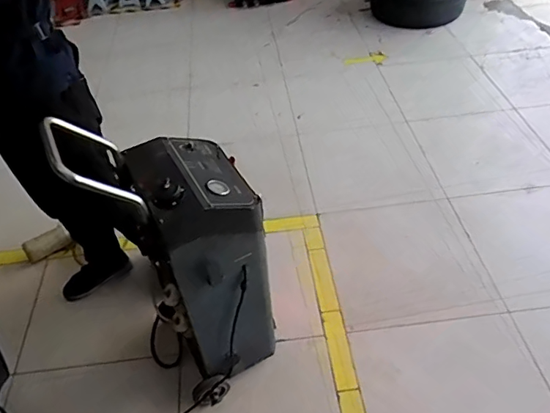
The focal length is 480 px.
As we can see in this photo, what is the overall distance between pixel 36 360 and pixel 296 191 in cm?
130.4

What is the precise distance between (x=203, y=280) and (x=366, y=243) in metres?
1.070

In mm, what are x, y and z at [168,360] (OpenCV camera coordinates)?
(-369, 532, 1678)

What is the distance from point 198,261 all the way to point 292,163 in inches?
51.75

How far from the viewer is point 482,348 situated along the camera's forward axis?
1757 mm

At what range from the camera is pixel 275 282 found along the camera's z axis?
183.2 cm

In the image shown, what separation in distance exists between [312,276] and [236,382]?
53.9 centimetres

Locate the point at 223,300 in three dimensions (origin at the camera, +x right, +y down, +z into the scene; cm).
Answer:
(-14.0, 25.4, 131.0)

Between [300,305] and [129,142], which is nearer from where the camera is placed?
[300,305]

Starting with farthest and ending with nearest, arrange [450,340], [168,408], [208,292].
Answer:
[450,340] → [168,408] → [208,292]

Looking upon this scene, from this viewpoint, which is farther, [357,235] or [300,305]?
[357,235]

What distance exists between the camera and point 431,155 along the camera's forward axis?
274.4cm

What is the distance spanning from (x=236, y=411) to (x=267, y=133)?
1.365m

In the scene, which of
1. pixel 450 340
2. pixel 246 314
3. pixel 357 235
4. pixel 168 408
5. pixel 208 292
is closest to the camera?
pixel 208 292

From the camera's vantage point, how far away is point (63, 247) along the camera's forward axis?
2001 millimetres

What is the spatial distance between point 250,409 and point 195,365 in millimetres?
227

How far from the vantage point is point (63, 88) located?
123.0cm

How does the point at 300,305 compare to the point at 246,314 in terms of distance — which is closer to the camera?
the point at 246,314

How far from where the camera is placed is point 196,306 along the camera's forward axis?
1.260 meters

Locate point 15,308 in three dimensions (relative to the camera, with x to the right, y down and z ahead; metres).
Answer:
(-0.956, 0.373, 1.758)

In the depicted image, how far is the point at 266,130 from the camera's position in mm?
2432

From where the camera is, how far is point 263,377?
154.8 centimetres

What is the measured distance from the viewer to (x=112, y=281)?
1926 millimetres
